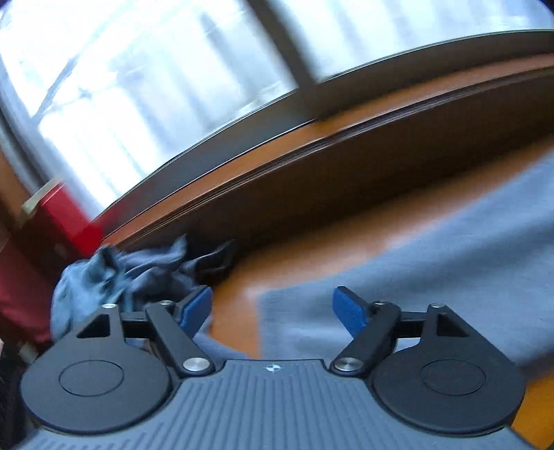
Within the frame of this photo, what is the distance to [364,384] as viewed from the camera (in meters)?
0.054

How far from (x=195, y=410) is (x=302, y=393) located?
0.025 metres

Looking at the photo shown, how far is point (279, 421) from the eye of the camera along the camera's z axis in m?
0.045

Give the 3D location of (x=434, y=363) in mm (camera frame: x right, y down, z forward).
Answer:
(42, 35, 56)

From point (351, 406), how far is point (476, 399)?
0.108 feet

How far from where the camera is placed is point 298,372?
0.060m

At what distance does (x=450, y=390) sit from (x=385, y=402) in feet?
0.060

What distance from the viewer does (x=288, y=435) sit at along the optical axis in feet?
0.135

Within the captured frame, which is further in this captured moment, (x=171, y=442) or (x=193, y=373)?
(x=193, y=373)

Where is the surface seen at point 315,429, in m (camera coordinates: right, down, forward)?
(0.007, 0.040, 0.043)

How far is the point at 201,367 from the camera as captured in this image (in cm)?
6.0

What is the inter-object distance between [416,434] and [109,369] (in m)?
0.078

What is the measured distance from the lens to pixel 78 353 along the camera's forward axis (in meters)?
0.054

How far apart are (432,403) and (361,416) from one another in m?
0.018

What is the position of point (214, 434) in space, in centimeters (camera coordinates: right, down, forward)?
(-1.4, 4.0, 4.1)

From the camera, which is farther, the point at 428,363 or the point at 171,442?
the point at 428,363

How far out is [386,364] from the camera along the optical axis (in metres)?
0.060

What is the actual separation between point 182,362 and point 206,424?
0.89 inches

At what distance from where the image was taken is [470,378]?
0.157 feet

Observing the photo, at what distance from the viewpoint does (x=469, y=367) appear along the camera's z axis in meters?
0.051
